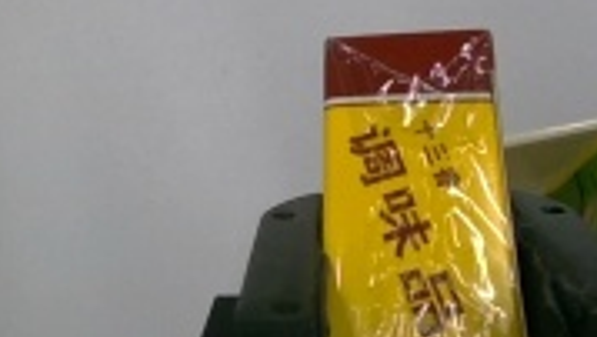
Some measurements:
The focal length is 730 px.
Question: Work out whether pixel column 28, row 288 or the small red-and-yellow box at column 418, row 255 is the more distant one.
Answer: Pixel column 28, row 288 is further.

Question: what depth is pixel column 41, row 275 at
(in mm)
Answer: 235 mm or so.

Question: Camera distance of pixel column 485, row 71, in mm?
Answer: Close to 108 mm.

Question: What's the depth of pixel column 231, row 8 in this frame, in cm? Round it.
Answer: That's 26 cm.

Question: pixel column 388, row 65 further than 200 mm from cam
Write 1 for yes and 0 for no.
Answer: 0

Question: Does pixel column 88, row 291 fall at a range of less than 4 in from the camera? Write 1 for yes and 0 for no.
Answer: 0

